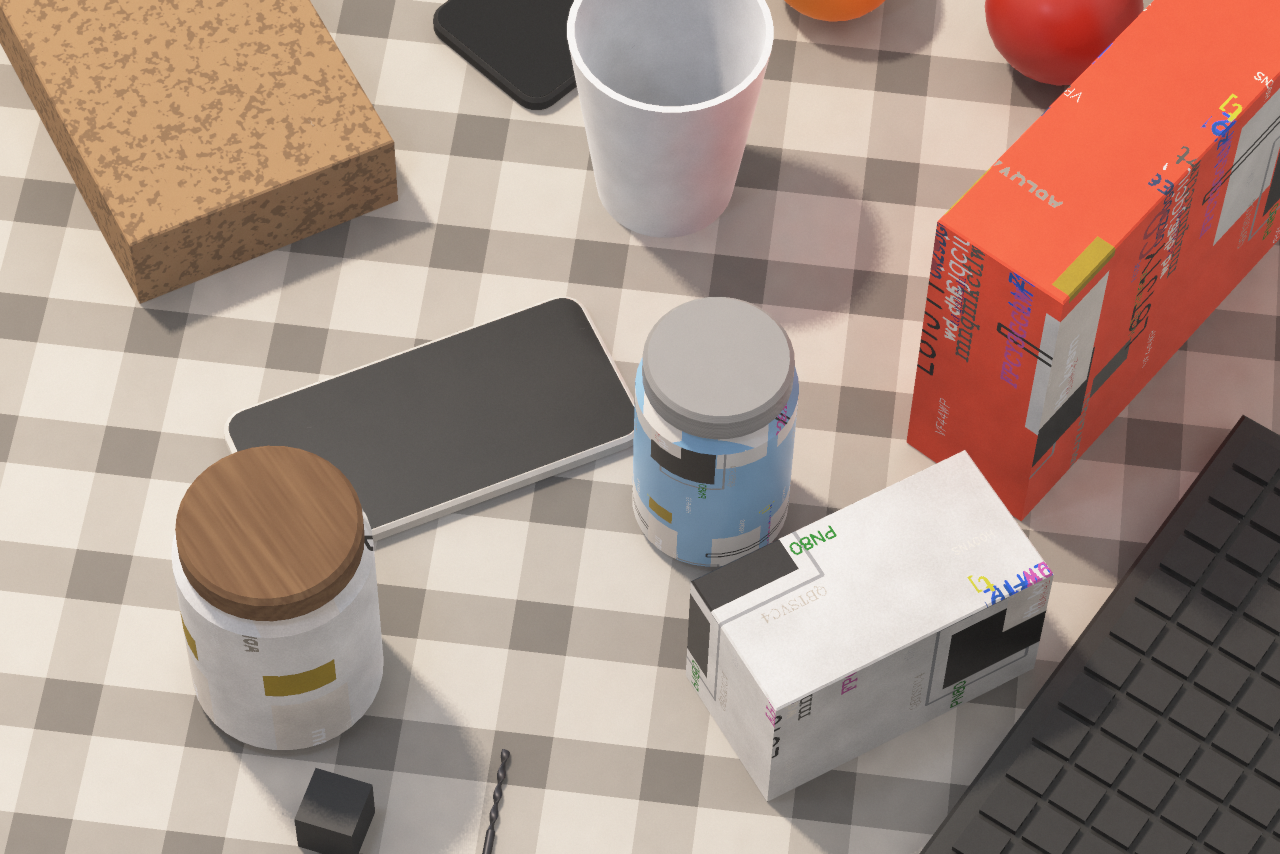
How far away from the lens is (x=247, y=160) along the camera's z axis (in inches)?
60.86

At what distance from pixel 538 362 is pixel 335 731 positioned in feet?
0.616

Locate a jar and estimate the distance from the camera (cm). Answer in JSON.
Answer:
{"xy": [714, 431], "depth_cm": 140.9}

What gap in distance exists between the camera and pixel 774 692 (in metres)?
1.380

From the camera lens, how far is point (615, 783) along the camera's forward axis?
56.76 inches

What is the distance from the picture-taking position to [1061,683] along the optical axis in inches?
57.18

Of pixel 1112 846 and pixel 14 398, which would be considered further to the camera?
pixel 14 398

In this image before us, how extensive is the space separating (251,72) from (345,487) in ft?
0.860

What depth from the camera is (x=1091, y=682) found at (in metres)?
1.449

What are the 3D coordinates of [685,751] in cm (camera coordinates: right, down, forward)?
(1.8, 12.5, 145.0)

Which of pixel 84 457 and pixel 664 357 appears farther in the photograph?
pixel 84 457

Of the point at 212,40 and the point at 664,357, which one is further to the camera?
the point at 212,40

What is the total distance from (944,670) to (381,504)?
238mm

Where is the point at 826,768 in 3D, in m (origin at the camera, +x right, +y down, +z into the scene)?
(0.071, 0.131, 1.442)

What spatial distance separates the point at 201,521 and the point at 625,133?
25.8cm

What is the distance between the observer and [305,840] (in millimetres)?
1418

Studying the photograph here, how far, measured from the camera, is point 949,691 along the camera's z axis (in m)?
1.445

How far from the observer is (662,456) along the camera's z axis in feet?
4.703
